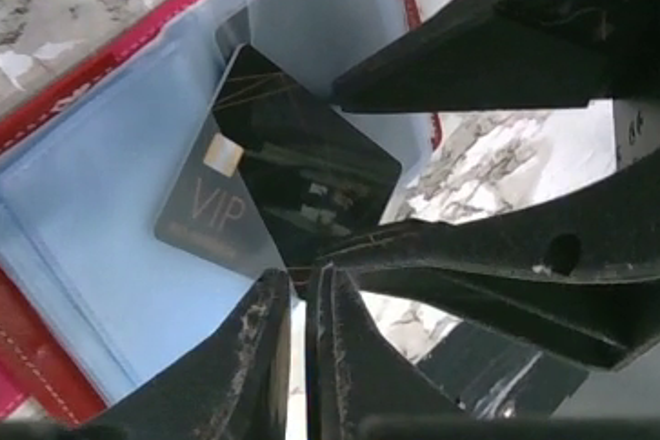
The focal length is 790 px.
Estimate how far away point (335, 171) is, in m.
0.235
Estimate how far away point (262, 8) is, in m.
0.207
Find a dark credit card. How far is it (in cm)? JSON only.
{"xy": [286, 184], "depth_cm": 22.3}
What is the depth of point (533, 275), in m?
0.152
